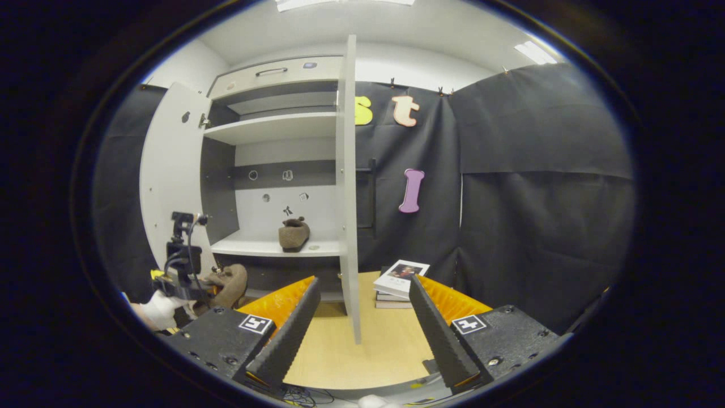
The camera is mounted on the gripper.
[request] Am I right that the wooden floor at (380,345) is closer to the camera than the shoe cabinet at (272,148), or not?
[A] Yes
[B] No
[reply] A
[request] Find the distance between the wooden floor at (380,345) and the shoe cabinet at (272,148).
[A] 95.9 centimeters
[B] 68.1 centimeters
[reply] A
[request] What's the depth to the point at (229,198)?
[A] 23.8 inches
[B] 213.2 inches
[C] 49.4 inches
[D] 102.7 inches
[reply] A
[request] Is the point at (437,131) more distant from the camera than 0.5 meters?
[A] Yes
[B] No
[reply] A
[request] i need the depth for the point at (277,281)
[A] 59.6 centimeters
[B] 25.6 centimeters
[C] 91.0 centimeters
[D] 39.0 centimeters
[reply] A
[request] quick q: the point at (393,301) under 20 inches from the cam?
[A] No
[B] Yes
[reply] A
